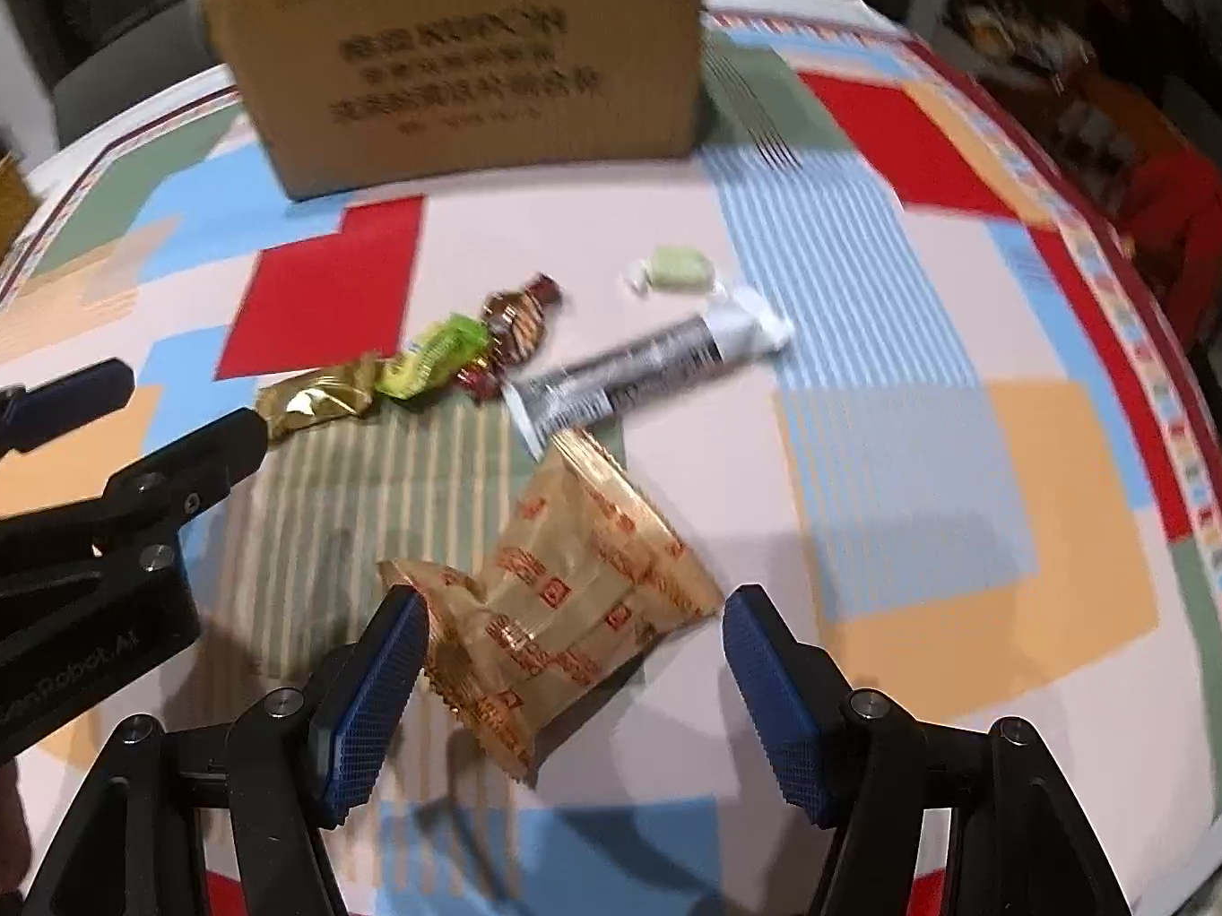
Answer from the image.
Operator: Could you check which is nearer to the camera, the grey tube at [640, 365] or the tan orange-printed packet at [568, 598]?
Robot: tan orange-printed packet
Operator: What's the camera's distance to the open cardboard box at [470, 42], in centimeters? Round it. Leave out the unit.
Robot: 19
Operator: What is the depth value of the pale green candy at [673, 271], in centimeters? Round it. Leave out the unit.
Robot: 21
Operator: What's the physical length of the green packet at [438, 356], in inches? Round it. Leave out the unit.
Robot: 2
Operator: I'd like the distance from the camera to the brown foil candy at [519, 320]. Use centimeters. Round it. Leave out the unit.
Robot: 20
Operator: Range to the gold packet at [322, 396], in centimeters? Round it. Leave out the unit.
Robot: 19
